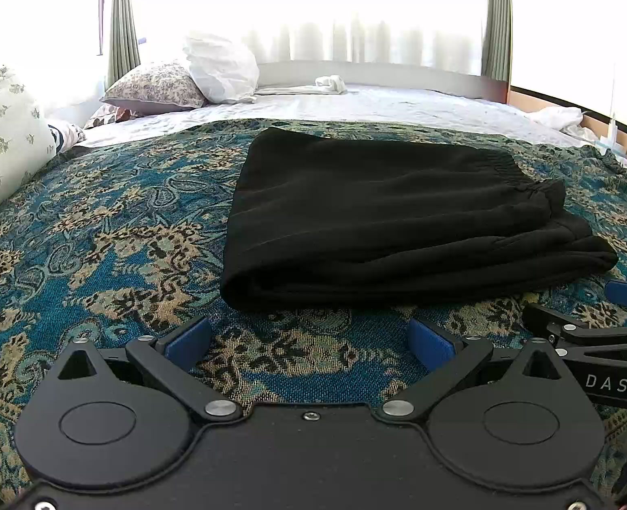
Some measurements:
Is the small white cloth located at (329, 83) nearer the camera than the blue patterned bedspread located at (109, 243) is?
no

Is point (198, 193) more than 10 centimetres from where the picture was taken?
yes

